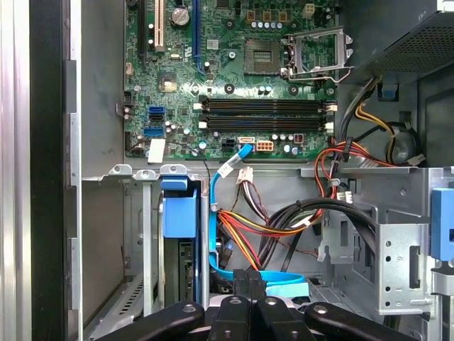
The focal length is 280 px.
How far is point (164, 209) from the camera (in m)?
0.181
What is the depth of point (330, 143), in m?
0.321
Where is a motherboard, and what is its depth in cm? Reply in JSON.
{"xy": [210, 88], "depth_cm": 32.2}
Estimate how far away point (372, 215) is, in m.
0.252
